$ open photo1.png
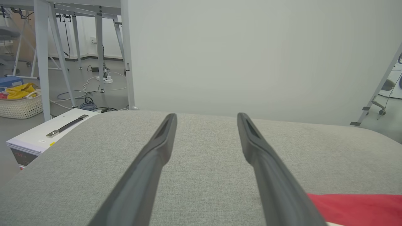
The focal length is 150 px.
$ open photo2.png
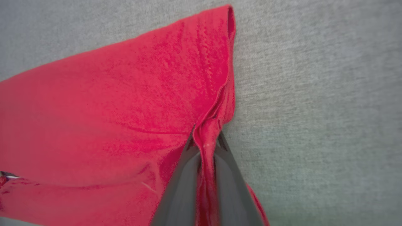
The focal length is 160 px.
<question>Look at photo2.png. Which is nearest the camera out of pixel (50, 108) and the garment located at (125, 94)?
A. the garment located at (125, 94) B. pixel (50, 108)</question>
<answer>A</answer>
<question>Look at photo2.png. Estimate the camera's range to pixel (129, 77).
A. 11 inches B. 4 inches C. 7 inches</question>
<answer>B</answer>
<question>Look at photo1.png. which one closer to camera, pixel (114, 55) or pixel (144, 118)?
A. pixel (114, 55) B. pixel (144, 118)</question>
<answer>B</answer>
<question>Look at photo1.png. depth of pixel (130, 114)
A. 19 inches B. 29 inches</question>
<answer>A</answer>
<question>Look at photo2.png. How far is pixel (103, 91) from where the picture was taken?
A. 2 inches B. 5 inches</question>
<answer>B</answer>
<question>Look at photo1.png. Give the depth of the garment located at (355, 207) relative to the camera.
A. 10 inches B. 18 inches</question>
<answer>A</answer>
